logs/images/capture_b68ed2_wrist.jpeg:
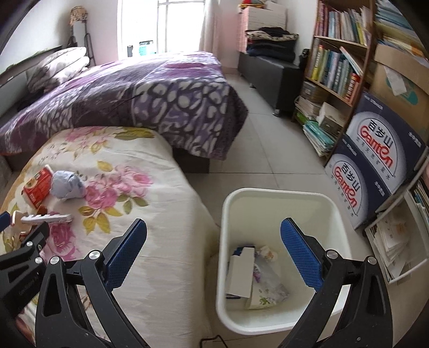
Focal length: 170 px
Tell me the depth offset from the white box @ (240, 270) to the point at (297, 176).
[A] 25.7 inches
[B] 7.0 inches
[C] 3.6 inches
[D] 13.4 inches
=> [D]
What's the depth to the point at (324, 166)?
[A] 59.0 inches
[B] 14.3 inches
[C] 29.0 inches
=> [C]
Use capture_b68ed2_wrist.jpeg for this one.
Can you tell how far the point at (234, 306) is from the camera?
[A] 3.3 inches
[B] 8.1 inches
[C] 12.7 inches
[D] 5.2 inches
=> [C]
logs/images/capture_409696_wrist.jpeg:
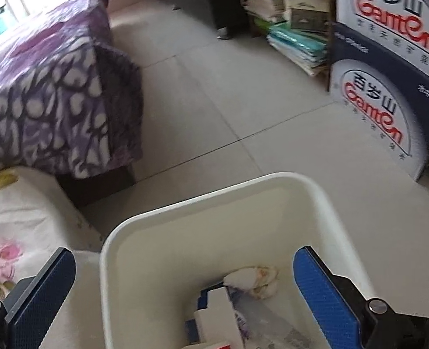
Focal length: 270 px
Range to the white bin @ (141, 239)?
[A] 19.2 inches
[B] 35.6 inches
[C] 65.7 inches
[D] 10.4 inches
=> [D]
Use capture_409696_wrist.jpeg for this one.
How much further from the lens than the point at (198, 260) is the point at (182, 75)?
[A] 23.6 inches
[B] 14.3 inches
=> [A]
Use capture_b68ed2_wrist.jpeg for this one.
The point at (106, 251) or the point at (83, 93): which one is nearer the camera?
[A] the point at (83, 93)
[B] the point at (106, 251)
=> [B]
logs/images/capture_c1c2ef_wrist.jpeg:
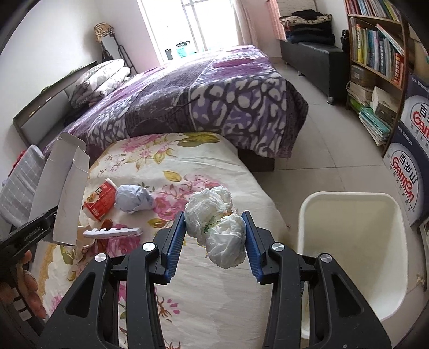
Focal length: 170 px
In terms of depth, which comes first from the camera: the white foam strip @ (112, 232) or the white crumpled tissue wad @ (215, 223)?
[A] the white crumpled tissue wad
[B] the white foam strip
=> [A]
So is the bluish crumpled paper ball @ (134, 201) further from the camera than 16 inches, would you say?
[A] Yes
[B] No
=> [B]
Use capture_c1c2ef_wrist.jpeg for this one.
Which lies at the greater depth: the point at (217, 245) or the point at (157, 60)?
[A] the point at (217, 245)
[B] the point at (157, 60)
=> [B]
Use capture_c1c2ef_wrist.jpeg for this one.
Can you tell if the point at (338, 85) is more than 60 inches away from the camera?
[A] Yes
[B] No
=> [B]
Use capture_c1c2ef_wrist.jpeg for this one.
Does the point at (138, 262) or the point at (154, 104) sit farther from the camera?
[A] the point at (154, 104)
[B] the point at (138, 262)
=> [A]
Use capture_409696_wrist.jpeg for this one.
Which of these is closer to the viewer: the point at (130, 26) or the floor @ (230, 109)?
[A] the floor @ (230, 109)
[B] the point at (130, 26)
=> [A]
